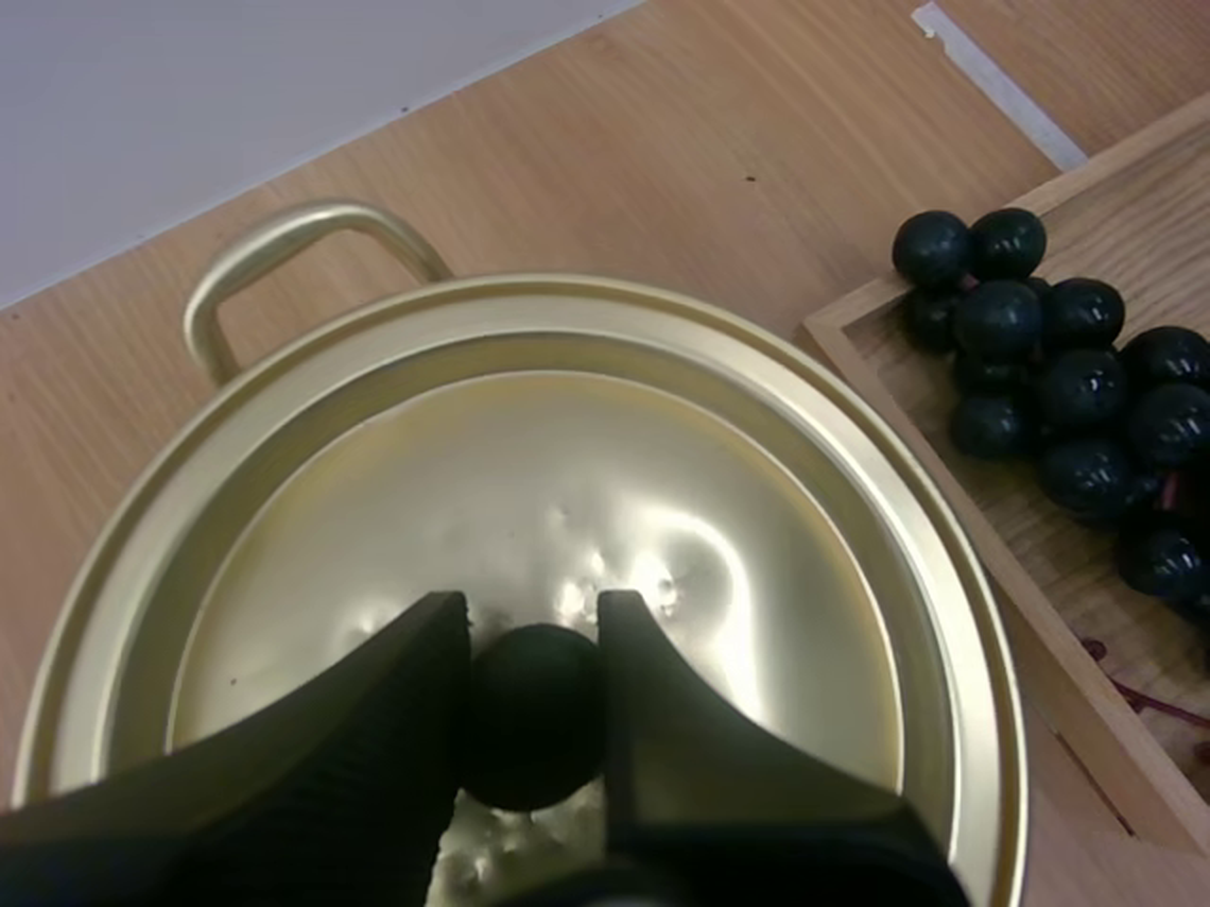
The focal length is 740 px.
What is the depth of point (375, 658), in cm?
9.7
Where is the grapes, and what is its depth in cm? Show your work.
Pixel: (1067, 407)
Edge pixels: (1075, 350), (1086, 430)
Size in pixels = sqrt((1086 - 1075)**2 + (430 - 350)**2) = 81 px
Actual size ~ 2.0 cm
Distance from the camera = focal length * actual size / size in pixels = 740 * 2.0 / 81 = 18.3 cm
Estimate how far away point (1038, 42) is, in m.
0.272
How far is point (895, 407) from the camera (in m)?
0.202
